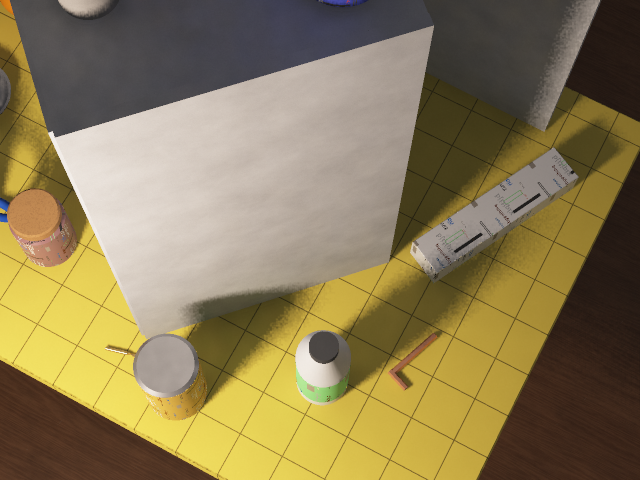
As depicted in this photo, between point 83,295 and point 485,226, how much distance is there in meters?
0.454

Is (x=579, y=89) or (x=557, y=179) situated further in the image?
(x=579, y=89)

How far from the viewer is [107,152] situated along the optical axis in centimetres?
94.8

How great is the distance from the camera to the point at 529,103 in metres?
1.456

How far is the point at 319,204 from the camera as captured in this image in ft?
3.930

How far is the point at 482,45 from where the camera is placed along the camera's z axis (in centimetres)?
139.8

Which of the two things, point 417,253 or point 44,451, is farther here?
point 44,451

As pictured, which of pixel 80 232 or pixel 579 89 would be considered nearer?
pixel 80 232

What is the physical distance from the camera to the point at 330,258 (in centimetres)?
136.1

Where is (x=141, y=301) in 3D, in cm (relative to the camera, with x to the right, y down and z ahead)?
(-18.0, 6.2, 128.8)

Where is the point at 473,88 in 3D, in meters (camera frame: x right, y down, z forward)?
(0.179, -0.177, 1.494)

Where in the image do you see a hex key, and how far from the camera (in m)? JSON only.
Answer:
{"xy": [408, 359], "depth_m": 1.401}

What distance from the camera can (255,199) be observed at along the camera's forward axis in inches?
44.60

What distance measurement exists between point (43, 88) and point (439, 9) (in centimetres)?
58.7

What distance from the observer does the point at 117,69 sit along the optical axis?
917mm

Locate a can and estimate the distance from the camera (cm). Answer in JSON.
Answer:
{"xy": [170, 376], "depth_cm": 127.4}

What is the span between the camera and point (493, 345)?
4.638 feet

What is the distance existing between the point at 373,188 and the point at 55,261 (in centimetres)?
41.2

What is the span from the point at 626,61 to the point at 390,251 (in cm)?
114.1
